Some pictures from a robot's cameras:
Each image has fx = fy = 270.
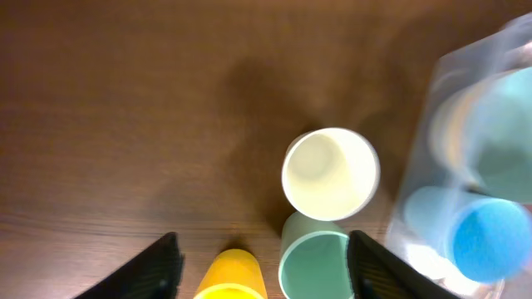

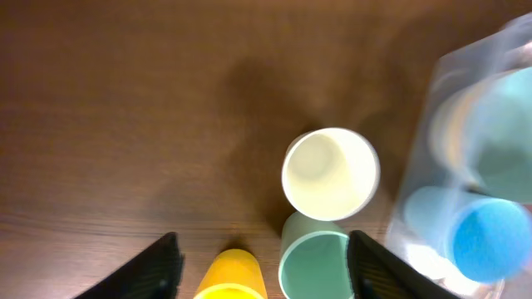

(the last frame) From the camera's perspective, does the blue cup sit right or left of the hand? right
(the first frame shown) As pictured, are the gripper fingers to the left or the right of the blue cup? left
